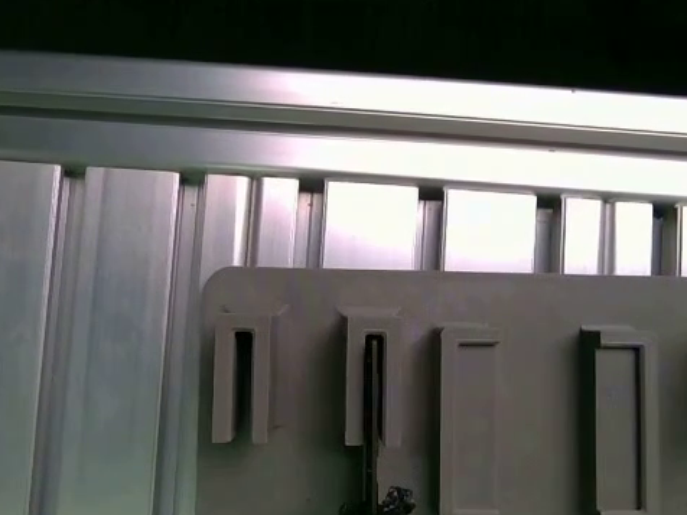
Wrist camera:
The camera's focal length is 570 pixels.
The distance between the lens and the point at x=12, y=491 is 0.17 metres.
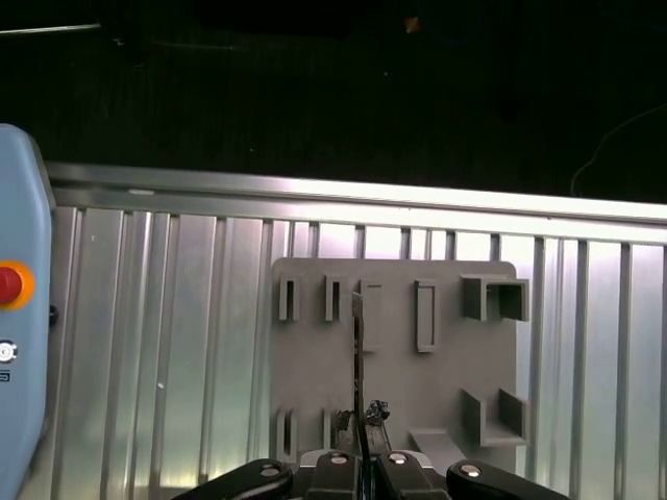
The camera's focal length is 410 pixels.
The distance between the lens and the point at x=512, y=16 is 1.19 metres.
